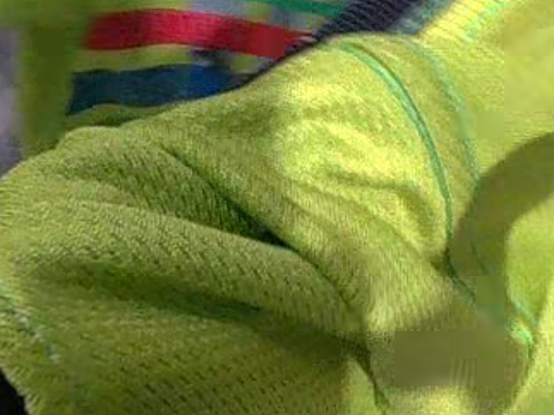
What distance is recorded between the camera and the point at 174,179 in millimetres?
101

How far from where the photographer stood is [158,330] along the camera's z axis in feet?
0.262

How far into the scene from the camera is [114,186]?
96 millimetres

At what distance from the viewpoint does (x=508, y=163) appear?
0.427 feet

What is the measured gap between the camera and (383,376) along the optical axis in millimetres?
112

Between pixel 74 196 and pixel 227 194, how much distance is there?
23 mm

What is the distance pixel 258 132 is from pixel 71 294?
4.3cm

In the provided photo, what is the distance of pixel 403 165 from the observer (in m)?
0.117

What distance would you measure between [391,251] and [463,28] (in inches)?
1.94

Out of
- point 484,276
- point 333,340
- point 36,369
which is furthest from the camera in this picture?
point 484,276

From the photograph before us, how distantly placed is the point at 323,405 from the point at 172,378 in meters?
0.033

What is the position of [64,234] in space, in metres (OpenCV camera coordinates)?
(-0.023, 0.003, 0.077)

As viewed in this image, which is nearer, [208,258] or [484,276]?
[208,258]

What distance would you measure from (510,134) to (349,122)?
0.037 m

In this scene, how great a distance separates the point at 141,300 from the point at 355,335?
3.7cm

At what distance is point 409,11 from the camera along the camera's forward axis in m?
0.128

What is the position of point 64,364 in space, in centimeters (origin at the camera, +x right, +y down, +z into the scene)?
(-2.0, 1.5, 7.1)

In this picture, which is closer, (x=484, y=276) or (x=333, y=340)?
(x=333, y=340)

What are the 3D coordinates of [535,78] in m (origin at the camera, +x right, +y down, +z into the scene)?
(0.052, -0.026, 0.134)

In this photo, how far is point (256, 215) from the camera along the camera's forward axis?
10.3 cm

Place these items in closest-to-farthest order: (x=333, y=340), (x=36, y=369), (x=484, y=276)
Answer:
(x=36, y=369) → (x=333, y=340) → (x=484, y=276)

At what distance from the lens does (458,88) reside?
124 millimetres
